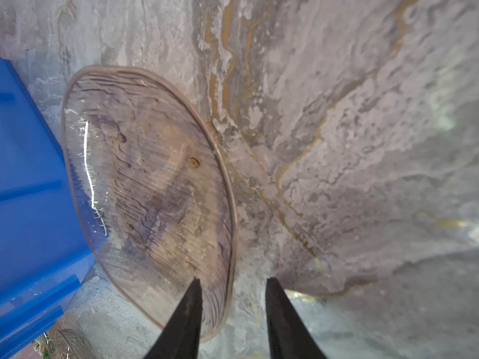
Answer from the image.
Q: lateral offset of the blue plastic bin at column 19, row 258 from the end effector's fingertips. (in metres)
Left by 0.142 metres
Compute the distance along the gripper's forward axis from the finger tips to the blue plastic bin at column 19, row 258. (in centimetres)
About 3.7 centimetres
